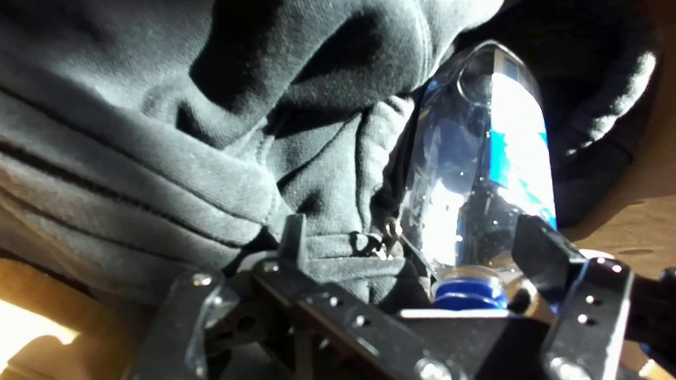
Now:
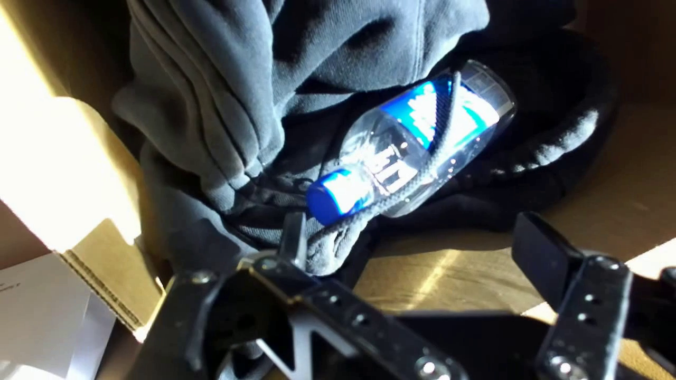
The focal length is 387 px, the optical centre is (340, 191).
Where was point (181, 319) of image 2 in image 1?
on the gripper
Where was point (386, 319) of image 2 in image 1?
on the gripper
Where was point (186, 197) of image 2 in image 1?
hidden
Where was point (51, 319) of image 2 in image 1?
out of view
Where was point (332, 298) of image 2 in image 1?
on the gripper
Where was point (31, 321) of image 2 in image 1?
out of view
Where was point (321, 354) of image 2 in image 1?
on the gripper
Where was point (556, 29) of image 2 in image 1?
out of view
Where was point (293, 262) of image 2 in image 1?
on the gripper
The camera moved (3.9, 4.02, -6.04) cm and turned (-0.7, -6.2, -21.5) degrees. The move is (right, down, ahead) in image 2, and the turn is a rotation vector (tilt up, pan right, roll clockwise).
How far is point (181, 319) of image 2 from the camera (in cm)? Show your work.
In image 1: it moves with the camera, so can't triangulate
Depth by eye ≈ 9.2 cm
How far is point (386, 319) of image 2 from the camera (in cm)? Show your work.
In image 1: it moves with the camera, so can't triangulate
Depth by eye ≈ 8.7 cm
